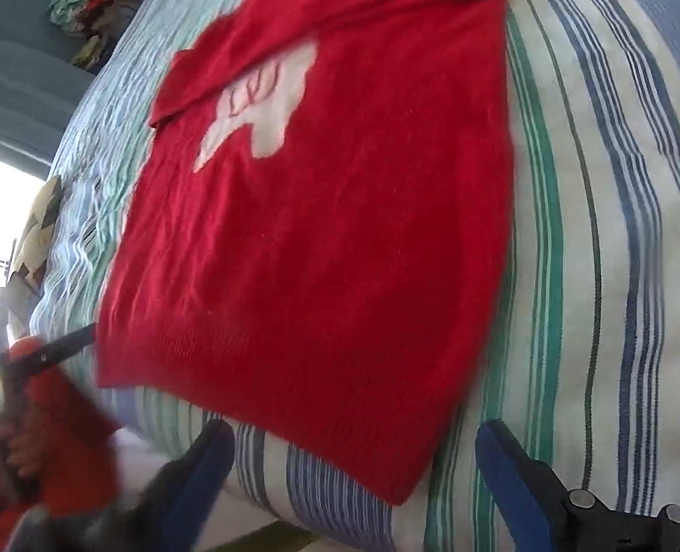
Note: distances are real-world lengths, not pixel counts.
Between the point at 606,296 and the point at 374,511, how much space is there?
119mm

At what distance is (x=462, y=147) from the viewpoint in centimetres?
14.3

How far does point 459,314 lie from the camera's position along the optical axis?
0.125 m

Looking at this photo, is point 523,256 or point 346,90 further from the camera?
point 346,90

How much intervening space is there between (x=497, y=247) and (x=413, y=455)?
81 mm

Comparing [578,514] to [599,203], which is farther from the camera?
[599,203]

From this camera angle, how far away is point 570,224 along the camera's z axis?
0.377 feet

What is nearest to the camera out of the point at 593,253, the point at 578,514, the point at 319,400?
the point at 578,514

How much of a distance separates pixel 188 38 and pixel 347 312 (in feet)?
1.664

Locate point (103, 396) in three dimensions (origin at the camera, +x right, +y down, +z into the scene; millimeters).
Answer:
(-205, 96, 258)

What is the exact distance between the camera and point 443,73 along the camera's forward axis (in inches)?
6.35

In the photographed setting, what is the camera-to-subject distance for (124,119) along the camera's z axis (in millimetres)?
447

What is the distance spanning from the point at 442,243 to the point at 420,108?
0.241 feet

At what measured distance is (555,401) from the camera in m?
0.101

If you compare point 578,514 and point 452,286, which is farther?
point 452,286

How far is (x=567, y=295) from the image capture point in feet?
0.356

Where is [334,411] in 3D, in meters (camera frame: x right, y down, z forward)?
(-0.002, 0.052, 0.137)

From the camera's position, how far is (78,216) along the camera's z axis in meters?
0.448

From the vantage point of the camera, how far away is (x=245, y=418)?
15.8 cm

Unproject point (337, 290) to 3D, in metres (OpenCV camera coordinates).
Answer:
(-0.001, 0.006, 0.152)

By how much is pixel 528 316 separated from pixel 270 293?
0.111 m

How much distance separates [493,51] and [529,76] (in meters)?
0.025

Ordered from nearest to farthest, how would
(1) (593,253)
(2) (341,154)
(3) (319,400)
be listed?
(1) (593,253) < (3) (319,400) < (2) (341,154)
